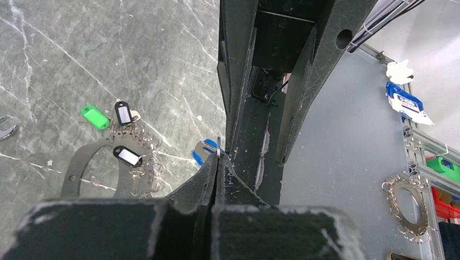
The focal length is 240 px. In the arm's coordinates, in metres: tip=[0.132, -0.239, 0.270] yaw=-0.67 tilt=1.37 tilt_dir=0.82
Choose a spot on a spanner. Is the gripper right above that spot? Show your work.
Spanner: pixel (12, 130)
Spot straight below the gripper: (166, 211)
Error right in the picture ≈ -0.228 m
Error up in the picture ≈ 0.094 m
Picture right, in the arm's axes = (cos(yaw), sin(yaw)) = (cos(-0.67), sin(-0.67)) = (0.784, -0.621)
Picture up, in the arm's axes = (-sin(yaw), cos(yaw)) = (0.621, 0.784)
Move = error right × picture right + error up × picture up = -0.228 × (0.784, -0.621) + 0.094 × (0.621, 0.784) = (-0.120, 0.215) m
Target = tip + move = (0.132, -0.239) + (-0.120, 0.215) = (0.012, -0.024) m
Distance to move = √((-0.120)² + 0.215²) = 0.246 m
Lined up (within 0.02 m)? 0.246 ≥ 0.02, so no
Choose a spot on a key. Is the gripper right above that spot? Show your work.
Key: pixel (138, 171)
Spot straight below the gripper: (166, 211)
Error right in the picture ≈ -0.052 m
Error up in the picture ≈ 0.057 m
Picture right, in the arm's axes = (cos(yaw), sin(yaw)) = (cos(-0.67), sin(-0.67)) = (0.784, -0.621)
Picture up, in the arm's axes = (-sin(yaw), cos(yaw)) = (0.621, 0.784)
Move = error right × picture right + error up × picture up = -0.052 × (0.784, -0.621) + 0.057 × (0.621, 0.784) = (-0.005, 0.077) m
Target = tip + move = (0.132, -0.239) + (-0.005, 0.077) = (0.127, -0.162) m
Distance to move = √((-0.005)² + 0.077²) = 0.077 m
Lined up (within 0.02 m)? 0.077 ≥ 0.02, so no
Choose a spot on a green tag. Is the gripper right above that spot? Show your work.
Green tag: pixel (91, 114)
Spot straight below the gripper: (166, 211)
Error right in the picture ≈ -0.138 m
Error up in the picture ≈ 0.141 m
Picture right, in the arm's axes = (cos(yaw), sin(yaw)) = (cos(-0.67), sin(-0.67)) = (0.784, -0.621)
Picture up, in the arm's axes = (-sin(yaw), cos(yaw)) = (0.621, 0.784)
Move = error right × picture right + error up × picture up = -0.138 × (0.784, -0.621) + 0.141 × (0.621, 0.784) = (-0.021, 0.196) m
Target = tip + move = (0.132, -0.239) + (-0.021, 0.196) = (0.111, -0.043) m
Distance to move = √((-0.021)² + 0.196²) = 0.197 m
Lined up (within 0.02 m)? 0.197 ≥ 0.02, so no
